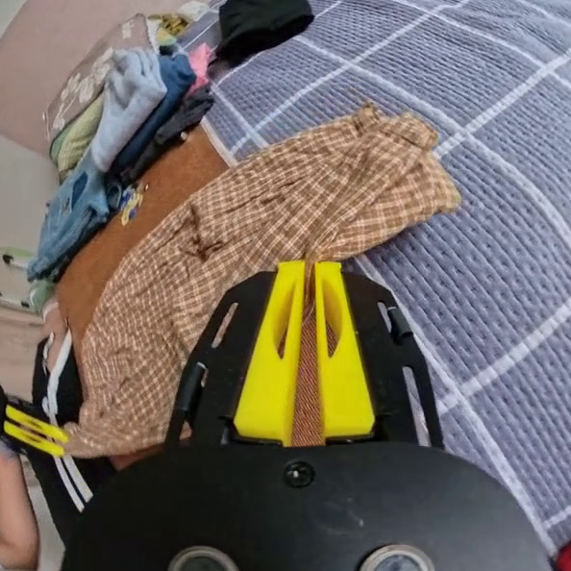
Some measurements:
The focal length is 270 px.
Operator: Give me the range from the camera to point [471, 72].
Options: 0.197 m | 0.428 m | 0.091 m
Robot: 0.197 m
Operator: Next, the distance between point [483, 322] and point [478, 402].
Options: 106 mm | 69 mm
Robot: 69 mm
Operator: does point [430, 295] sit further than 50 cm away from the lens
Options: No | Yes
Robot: No
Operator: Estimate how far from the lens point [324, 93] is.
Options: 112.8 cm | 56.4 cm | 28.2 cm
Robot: 28.2 cm
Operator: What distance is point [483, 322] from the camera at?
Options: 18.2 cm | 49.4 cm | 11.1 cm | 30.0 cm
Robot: 18.2 cm
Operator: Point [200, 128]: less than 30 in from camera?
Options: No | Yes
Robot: Yes
